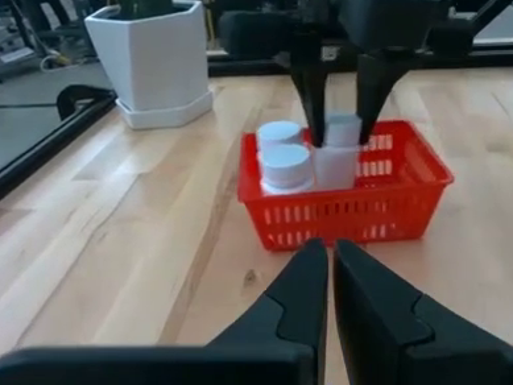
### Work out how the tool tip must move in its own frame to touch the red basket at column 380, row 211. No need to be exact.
Right: 2 in / down: 3 in / forward: 8 in.

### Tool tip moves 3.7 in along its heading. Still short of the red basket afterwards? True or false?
True.

